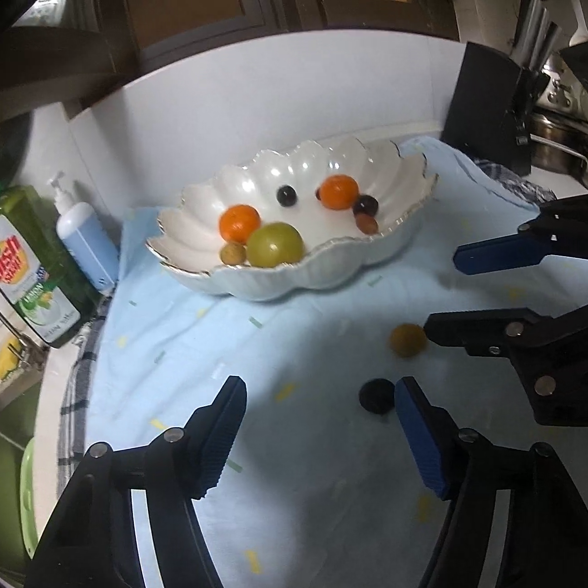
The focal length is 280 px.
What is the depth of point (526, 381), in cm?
7.0
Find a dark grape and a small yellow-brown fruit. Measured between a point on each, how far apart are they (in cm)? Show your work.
Dark grape: at (376, 395), depth ≈ 15.1 cm
Small yellow-brown fruit: at (408, 340), depth ≈ 16.7 cm
Offset in the image plane ≈ 3.7 cm
Depth offset = 16.7 - 15.1 = 1.6 cm
Distance = √(offset in the image plane² + depth offset²) = √(3.7² + 1.6²) = 4.0 cm
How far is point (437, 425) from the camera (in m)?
0.078
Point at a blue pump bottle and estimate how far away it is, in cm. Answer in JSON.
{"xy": [85, 239], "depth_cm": 24.1}
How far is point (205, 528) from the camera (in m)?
0.114
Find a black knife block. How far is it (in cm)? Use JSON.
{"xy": [489, 109], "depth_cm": 28.6}
